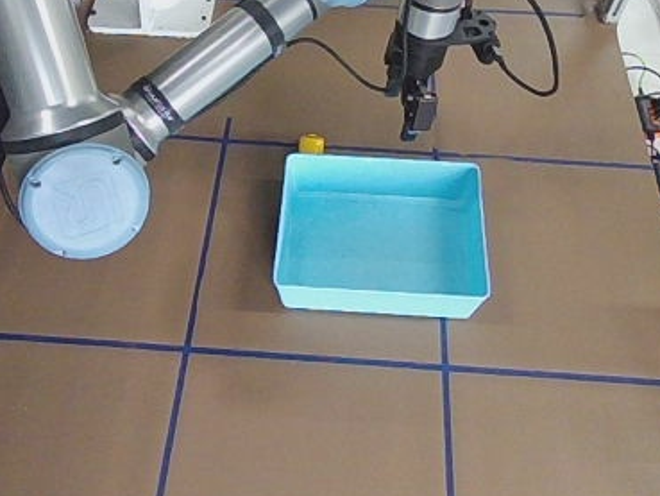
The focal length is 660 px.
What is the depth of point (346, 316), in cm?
105.6
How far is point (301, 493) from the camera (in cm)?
90.9
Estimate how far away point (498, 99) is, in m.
1.31
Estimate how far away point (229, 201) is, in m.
1.18
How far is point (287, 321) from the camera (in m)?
1.05
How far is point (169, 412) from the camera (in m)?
0.97
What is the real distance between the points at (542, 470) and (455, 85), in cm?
72.2
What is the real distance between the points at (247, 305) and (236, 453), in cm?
22.3
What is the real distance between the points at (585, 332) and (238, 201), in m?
0.61
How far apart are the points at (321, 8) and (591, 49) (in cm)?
80.4
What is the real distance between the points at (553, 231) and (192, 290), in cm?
62.5
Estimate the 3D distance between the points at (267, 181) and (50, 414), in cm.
50.8
